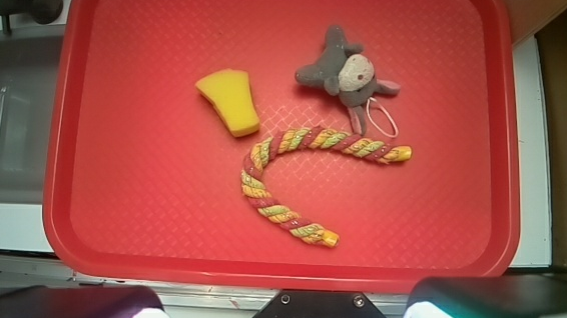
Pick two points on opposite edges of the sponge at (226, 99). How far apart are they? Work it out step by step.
True span ≈ 6.2 cm
Edges: (219, 71), (236, 137)
Apparent span = √((236 − 219)² + (137 − 71)²) = 68 px
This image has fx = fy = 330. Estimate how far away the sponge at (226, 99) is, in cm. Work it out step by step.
Distance from the camera = focal length × true span ÷ apparent span = 330 × 6.2 ÷ 68 = 30.1 cm
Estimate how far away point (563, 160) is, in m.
0.282
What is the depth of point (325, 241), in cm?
28.2
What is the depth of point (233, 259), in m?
0.290
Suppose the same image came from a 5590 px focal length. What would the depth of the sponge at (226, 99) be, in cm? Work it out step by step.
Distance from the camera = focal length × true span ÷ apparent span = 5590 × 6.2 ÷ 68 = 509.7 cm
